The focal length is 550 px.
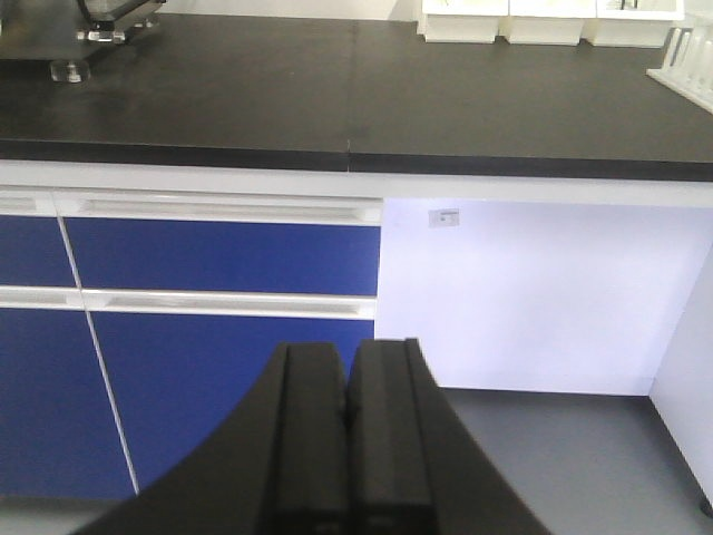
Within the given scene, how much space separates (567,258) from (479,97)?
442mm

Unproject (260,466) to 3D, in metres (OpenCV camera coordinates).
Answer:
(-0.012, 0.030, 0.075)

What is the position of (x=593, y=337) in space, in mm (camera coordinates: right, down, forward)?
(514, 195, 1156)

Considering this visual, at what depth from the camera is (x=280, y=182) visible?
62.5 cm

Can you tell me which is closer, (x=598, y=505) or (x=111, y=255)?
(x=111, y=255)

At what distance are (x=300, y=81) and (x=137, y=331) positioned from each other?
424mm

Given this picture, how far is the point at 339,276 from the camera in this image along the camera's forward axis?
0.704 metres

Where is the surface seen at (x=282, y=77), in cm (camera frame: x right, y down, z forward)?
(-9.5, -24.8, 82.4)

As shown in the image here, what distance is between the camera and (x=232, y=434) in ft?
0.263

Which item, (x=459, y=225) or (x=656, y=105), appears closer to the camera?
(x=656, y=105)

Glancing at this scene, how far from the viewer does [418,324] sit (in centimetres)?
116.3

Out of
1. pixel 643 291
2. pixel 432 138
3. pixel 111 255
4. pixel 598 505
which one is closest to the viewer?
pixel 432 138

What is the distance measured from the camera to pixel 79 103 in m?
0.711

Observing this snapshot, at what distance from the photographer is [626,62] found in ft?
3.095

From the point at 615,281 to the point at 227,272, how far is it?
0.774 metres

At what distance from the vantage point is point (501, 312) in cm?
113.3

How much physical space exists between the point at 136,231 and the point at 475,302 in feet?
2.290

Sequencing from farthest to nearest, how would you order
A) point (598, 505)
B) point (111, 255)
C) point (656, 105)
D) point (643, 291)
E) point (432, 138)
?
point (643, 291) > point (598, 505) > point (656, 105) > point (111, 255) > point (432, 138)

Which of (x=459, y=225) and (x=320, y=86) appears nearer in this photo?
(x=320, y=86)

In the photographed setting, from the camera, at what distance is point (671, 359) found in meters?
1.132

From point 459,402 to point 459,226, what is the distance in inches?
17.02

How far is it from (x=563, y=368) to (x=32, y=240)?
1.037m

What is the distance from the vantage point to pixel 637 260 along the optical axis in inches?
41.61
